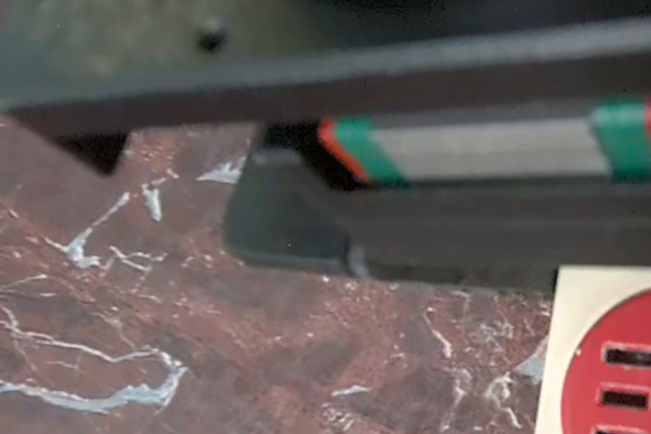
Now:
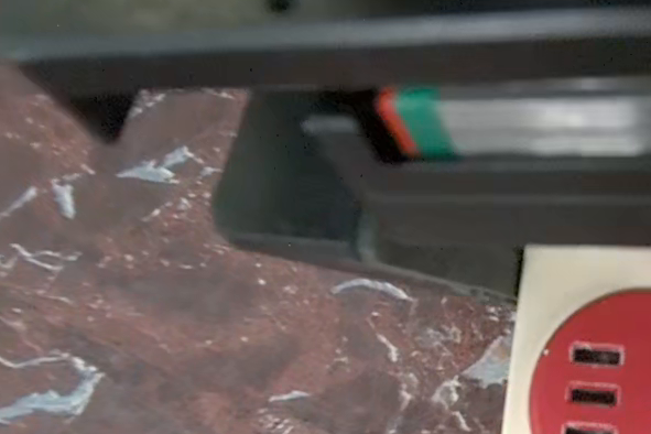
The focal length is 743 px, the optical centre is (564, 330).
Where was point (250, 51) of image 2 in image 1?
[182, 93]
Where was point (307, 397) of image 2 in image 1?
[367, 392]
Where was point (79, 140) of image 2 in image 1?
[165, 146]
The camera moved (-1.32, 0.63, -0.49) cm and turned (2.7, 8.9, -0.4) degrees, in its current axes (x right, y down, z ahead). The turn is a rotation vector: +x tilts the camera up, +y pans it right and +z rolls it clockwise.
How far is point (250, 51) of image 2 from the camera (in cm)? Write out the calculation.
Same point in image 1: (182, 93)
Lens distortion: small, but non-square pixels can throw off triangulation
Estimated depth ≈ 5.9 cm
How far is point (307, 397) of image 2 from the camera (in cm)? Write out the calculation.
Same point in image 1: (367, 392)
Lens distortion: small
With the camera's turn undone = (367, 392) rotated by (-2.7, -8.9, 0.4) degrees = (235, 430)
Parallax in x = 235 - 307 = -72 px
Pixels from centre = 235 - 564 = -329 px
Depth = (focal length * move right - pixels from centre * move ahead) / parallax = (743 * (-1.32) - (-329) * (-0.49)) / (-72) = (-980.76 - 161.21) / (-72) = -1141.97 / (-72) = 15.9 cm
